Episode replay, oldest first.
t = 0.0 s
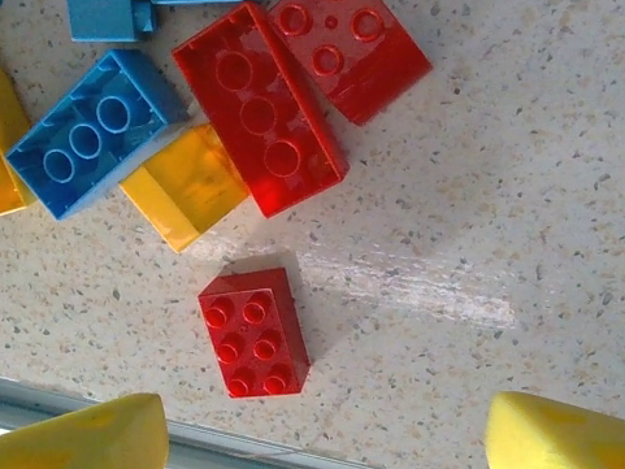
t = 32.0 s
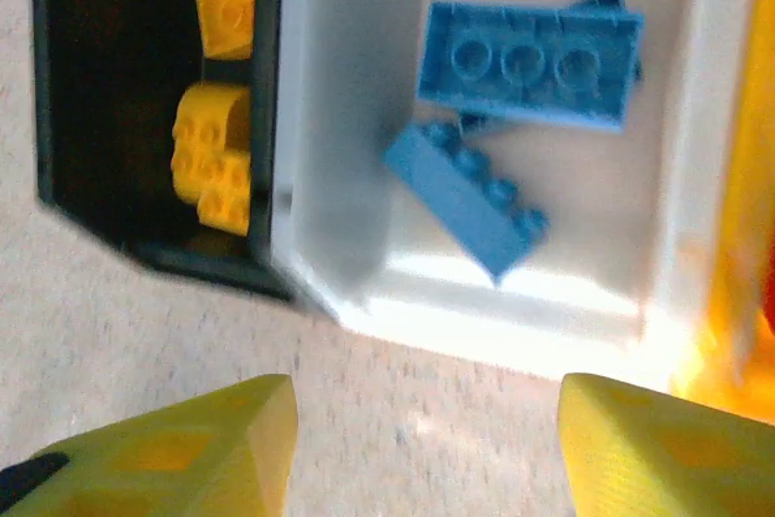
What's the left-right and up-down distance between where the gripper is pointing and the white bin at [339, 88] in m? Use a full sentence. To line the gripper up with the white bin at [339, 88], it should move 0.028 meters to the left and 0.034 meters up.
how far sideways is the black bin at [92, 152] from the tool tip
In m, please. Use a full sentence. Centering the tool tip on the black bin at [92, 152] calls for a sideways translation of 0.143 meters to the left.
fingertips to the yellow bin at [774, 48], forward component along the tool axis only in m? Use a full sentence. The along-axis distance from the fingertips to the yellow bin at [774, 48] works out to 0.040 meters.
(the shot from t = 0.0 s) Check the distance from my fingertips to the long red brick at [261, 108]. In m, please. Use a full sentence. The gap from the gripper tips to the long red brick at [261, 108] is around 0.107 meters.
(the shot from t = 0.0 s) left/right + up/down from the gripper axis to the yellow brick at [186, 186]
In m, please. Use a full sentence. Along its own axes, the gripper should go toward the yellow brick at [186, 186] by 0.047 meters to the left and 0.008 meters up.
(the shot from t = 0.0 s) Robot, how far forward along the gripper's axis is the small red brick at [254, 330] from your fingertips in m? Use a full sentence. The approach-axis offset between the TCP and the small red brick at [254, 330] is 0.093 meters.
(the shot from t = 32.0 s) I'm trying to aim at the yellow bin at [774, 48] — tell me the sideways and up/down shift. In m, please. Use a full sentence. For a straight-on approach to the yellow bin at [774, 48], shift the end effector 0.071 meters to the right and 0.056 meters up.
